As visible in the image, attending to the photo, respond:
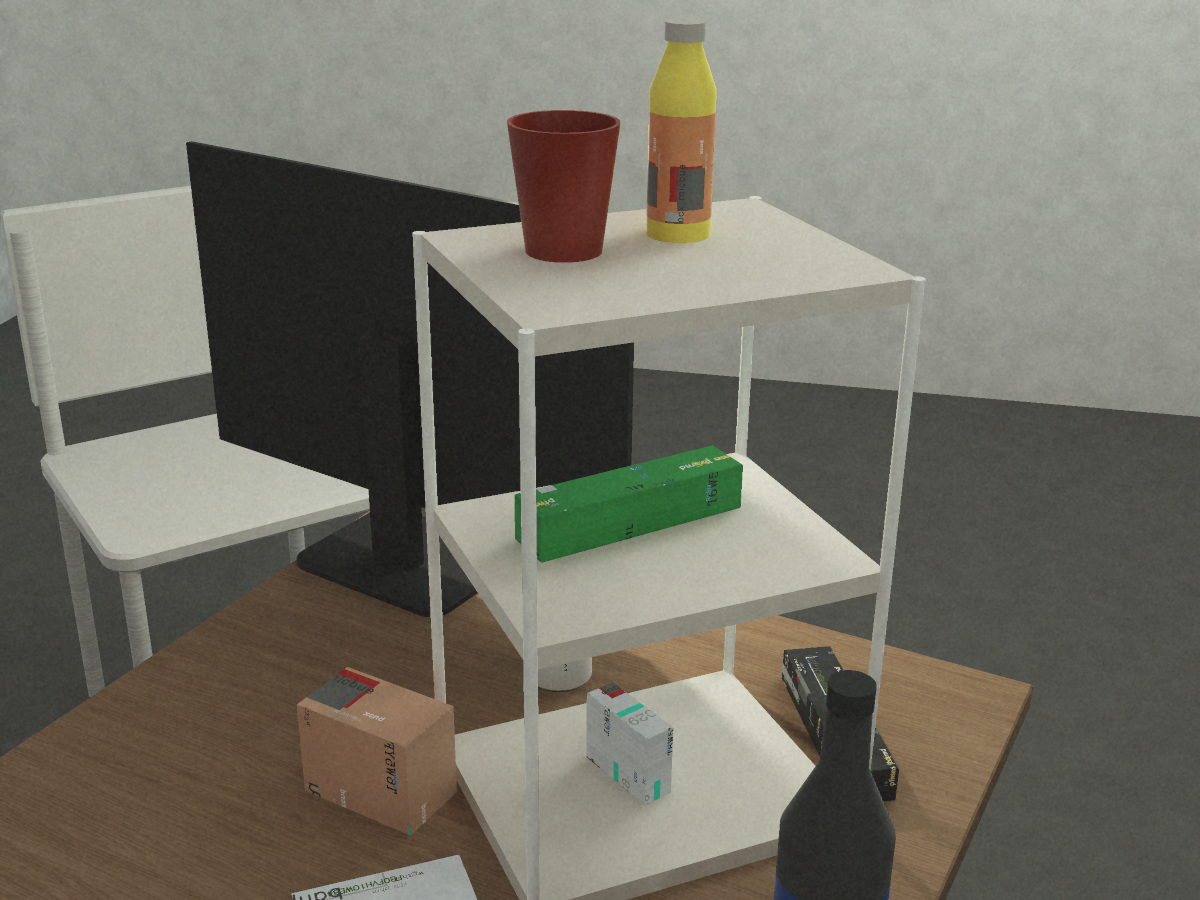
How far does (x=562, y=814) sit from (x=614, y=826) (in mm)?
47

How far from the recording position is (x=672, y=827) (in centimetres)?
118.3

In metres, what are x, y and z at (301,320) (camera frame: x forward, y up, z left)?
(1.577, 0.145, 0.335)

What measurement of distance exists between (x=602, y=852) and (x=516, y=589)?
249mm

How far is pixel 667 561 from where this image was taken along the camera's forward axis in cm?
111.0

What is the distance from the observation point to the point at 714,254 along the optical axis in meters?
1.048

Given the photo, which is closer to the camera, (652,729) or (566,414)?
(652,729)

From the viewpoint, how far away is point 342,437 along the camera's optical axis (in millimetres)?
1607

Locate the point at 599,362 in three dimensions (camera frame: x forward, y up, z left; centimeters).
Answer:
(136.2, 8.5, 0.0)

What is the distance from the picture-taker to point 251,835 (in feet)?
3.921

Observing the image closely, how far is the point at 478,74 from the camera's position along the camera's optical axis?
359.4cm

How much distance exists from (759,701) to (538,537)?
390 millimetres

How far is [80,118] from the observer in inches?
152.56

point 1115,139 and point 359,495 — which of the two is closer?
point 359,495

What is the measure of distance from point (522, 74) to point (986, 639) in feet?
6.102

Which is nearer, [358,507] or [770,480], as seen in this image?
[770,480]

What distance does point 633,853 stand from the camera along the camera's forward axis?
1.153 meters
